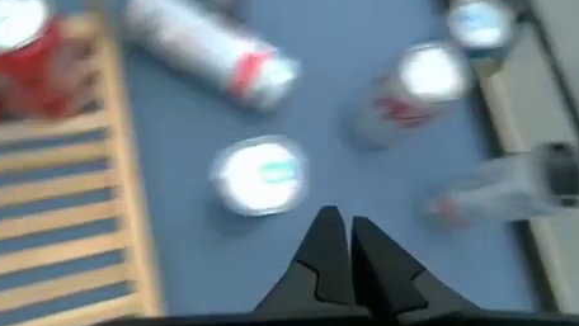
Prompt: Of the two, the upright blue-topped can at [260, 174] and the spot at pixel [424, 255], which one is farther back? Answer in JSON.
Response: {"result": "spot at pixel [424, 255]"}

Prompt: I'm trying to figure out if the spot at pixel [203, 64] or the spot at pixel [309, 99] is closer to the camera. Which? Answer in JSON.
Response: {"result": "spot at pixel [203, 64]"}

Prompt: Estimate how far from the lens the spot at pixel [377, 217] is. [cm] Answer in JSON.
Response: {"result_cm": 40.9}

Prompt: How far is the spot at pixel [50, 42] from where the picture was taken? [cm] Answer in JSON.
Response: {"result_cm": 26.5}

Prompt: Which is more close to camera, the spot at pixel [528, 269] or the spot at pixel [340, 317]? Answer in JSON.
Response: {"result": "spot at pixel [340, 317]"}

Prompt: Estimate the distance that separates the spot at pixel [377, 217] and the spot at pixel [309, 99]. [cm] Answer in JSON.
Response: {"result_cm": 14.1}

